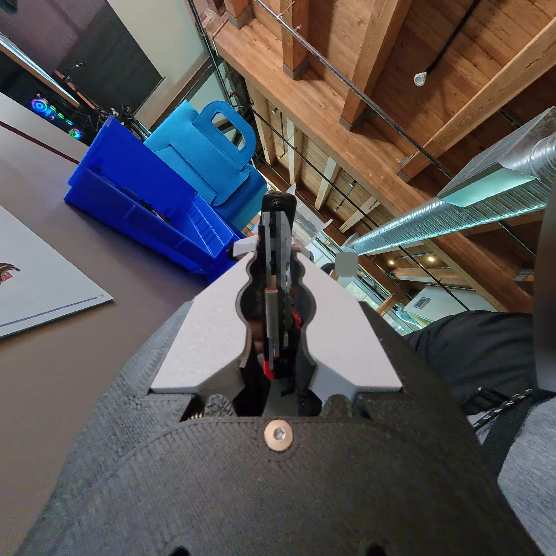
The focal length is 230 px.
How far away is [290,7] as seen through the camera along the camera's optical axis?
2720 millimetres

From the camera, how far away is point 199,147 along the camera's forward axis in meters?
0.63

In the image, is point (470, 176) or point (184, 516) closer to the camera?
point (184, 516)

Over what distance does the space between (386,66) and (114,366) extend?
3915mm

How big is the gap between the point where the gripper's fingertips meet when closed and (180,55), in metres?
5.62

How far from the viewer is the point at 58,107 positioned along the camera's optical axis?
2.47 metres

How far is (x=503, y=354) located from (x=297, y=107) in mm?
4538

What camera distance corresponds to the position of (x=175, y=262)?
38.0cm

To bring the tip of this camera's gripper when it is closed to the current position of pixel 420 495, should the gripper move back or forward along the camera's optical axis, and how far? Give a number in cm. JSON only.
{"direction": "back", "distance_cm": 11.0}

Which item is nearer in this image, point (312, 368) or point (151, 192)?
point (312, 368)

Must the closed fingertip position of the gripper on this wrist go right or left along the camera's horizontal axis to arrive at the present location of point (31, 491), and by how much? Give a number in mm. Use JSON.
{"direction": "left", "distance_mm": 94}

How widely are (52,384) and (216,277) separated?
31.7cm

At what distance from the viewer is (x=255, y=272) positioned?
123mm

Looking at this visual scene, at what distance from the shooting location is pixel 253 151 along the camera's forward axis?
0.62 metres

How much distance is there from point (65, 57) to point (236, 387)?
15.278 ft

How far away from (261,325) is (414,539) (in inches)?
8.44

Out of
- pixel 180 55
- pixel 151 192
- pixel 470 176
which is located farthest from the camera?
pixel 180 55

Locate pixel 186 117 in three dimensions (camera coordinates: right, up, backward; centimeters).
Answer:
(-24.8, 43.7, -63.4)

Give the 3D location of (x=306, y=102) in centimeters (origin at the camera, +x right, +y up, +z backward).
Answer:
(46.6, 283.8, -376.9)

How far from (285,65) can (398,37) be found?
5.970 feet

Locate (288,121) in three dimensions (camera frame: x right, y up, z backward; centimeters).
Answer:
(22.0, 325.4, -485.0)

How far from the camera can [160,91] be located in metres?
4.13

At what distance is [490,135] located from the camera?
2.50 meters

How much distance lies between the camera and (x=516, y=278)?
3535 mm

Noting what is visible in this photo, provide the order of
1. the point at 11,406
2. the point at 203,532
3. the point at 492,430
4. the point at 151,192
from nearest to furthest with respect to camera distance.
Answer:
the point at 203,532 < the point at 11,406 < the point at 492,430 < the point at 151,192

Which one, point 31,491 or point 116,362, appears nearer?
point 31,491

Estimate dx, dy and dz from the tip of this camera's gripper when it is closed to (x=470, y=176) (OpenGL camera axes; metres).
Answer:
(1.478, 0.767, -1.643)
